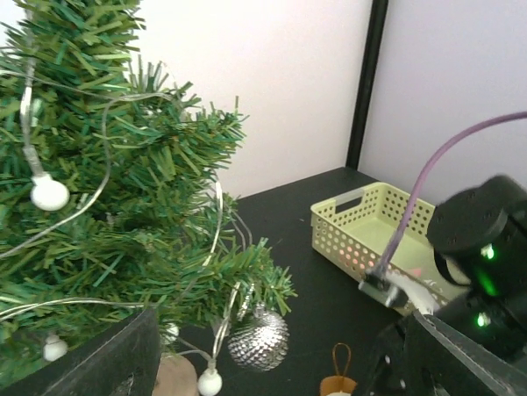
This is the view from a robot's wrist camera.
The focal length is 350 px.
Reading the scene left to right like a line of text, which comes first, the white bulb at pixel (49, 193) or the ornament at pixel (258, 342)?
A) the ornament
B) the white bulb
B) the white bulb
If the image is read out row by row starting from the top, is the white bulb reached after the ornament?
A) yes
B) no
B) no
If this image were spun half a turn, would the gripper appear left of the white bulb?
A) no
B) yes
B) yes
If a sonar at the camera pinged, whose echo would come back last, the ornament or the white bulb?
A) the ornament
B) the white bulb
A) the ornament
